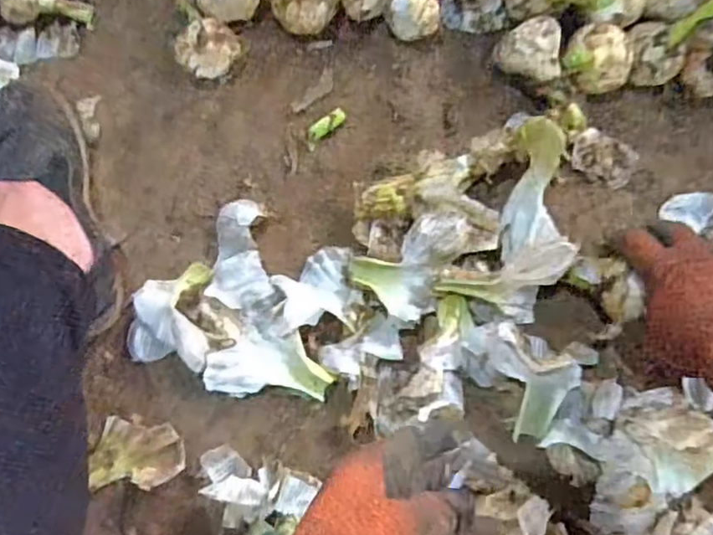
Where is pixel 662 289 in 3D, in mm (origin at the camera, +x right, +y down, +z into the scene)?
(206, 15, 421)

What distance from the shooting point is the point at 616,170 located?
0.516m

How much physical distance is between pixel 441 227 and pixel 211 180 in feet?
0.683

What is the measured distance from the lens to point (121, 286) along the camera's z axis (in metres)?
0.543

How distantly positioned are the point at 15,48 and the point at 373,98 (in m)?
0.339

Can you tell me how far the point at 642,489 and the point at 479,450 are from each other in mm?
120

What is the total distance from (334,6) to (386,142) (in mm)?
120

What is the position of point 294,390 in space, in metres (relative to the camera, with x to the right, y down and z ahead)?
(-0.053, 0.105, 0.525)

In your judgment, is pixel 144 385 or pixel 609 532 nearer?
pixel 609 532

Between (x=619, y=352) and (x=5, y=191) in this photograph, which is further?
(x=619, y=352)

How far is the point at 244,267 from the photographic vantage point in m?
0.523

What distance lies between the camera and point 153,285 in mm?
524

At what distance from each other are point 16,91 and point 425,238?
0.374 m

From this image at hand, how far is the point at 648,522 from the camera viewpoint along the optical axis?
479 mm

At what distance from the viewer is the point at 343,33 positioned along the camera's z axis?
532 mm

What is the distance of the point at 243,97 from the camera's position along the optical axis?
21.31 inches

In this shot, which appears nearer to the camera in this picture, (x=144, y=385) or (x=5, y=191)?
(x=5, y=191)

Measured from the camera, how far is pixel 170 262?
1.796 feet

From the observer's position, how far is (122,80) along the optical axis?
556mm

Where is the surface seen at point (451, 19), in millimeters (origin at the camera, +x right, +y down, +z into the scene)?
(81, -213, 532)

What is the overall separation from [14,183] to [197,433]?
25.3 centimetres
